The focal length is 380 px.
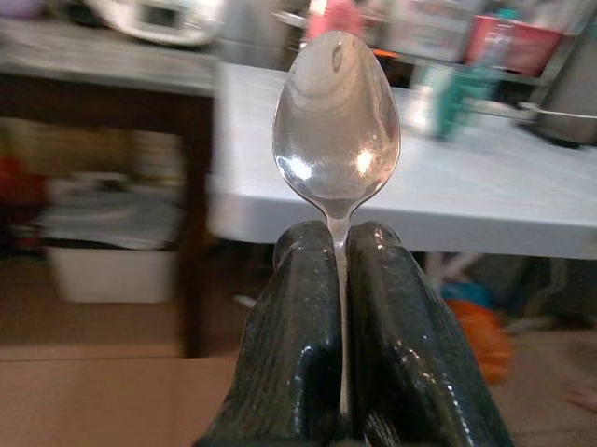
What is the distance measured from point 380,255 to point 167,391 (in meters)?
0.982

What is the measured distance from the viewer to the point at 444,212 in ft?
1.063

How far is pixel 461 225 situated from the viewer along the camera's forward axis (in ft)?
1.083

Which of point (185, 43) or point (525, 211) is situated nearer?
point (525, 211)

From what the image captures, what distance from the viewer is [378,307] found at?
0.206 feet

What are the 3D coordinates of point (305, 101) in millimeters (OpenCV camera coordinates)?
(3, -37, 119)

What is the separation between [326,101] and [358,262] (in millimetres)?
62

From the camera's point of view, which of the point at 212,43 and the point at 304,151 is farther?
the point at 212,43

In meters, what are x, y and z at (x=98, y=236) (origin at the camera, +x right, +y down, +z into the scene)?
(-0.526, 0.051, 0.997)

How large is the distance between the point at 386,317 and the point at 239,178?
26.4cm

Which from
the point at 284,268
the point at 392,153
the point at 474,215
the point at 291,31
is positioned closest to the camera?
the point at 284,268

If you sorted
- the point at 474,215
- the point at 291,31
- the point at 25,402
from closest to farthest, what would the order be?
the point at 474,215
the point at 25,402
the point at 291,31

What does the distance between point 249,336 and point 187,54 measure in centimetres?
97.5

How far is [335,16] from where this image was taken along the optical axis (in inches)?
34.06

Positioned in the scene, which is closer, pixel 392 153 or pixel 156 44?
pixel 392 153

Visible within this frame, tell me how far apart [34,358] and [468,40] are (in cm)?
138.7

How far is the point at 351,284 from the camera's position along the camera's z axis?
0.258 feet

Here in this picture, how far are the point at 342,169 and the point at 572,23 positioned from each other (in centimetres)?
128.3

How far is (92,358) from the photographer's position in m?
0.950

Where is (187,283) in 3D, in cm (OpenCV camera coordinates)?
(-25.6, 15.6, 88.2)

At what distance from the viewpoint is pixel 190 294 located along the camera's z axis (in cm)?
89.7

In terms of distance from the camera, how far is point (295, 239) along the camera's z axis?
0.089 meters

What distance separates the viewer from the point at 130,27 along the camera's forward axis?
90.1cm
